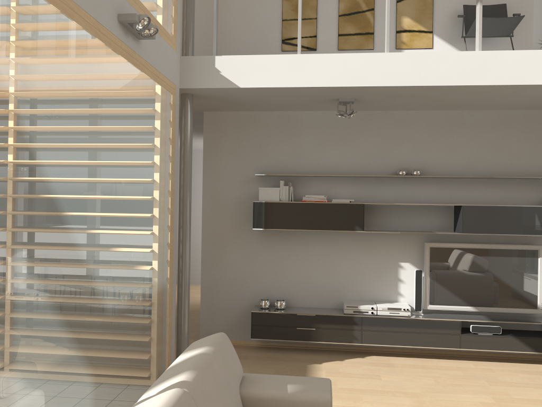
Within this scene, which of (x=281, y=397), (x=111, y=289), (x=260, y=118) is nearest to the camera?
(x=281, y=397)

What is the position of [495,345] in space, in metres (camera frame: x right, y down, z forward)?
(2.32, 1.47, 4.85)

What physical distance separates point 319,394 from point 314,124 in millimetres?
3372

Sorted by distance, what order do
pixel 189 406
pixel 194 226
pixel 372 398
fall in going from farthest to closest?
pixel 194 226, pixel 372 398, pixel 189 406

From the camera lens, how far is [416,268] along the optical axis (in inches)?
206

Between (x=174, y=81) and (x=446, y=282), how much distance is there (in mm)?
3514

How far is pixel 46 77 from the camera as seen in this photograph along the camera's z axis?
2.30 m

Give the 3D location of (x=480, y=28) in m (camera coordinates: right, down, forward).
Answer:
(1.85, -1.55, 4.15)

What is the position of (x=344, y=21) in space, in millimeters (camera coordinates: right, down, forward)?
(831, -2054, 5319)

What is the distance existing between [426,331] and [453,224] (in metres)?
1.20

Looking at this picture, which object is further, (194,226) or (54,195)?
(194,226)

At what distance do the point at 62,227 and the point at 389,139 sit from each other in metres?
3.80

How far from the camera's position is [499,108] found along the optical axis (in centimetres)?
507

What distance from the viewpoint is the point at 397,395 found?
13.3 feet

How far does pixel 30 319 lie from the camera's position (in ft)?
7.25

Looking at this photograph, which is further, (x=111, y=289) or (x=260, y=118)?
(x=260, y=118)

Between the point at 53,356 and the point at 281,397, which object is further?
the point at 281,397

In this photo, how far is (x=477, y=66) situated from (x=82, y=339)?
378 cm

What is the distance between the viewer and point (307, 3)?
5367 mm

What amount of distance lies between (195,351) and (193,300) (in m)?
5.46

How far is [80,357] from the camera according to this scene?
8.76ft

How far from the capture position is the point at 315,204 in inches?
199

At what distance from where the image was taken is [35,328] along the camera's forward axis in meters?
2.24
